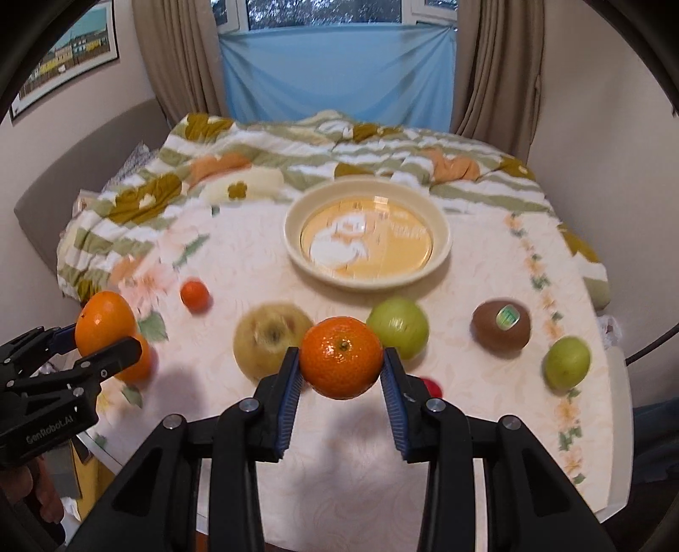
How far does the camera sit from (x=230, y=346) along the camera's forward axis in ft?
0.786

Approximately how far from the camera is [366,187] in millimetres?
357

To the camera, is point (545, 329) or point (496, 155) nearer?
point (545, 329)

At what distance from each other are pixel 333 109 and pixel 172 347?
59.19 inches

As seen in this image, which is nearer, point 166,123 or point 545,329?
point 545,329

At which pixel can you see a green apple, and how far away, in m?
(401, 327), 0.194 m

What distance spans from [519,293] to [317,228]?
26.9 cm

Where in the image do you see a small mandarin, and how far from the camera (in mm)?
(341, 356), 103 mm

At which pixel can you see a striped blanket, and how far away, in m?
[211, 178], 0.767 m

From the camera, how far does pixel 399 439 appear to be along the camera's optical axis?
0.232 feet

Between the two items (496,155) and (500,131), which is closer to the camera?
(496,155)

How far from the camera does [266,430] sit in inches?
2.64

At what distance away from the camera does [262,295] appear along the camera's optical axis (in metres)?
0.275

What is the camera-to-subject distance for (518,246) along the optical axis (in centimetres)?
30.9

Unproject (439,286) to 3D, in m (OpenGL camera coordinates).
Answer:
(0.109, 0.004, -0.273)

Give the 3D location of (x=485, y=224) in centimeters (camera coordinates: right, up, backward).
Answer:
(22.1, 9.9, -34.4)

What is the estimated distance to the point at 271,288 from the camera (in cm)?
28.1

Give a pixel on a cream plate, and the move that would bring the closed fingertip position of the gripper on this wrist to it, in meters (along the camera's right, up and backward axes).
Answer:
[441,250], offset (0.109, 0.079, -0.135)

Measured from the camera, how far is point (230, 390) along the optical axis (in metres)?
0.212

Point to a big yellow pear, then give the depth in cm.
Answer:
[267,346], 17.9 cm

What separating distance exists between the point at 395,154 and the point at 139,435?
3.332 feet

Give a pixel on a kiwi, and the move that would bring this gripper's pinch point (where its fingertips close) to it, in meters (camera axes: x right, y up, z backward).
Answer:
[500, 327], offset (0.143, 0.003, -0.070)

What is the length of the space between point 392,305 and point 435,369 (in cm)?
7.4
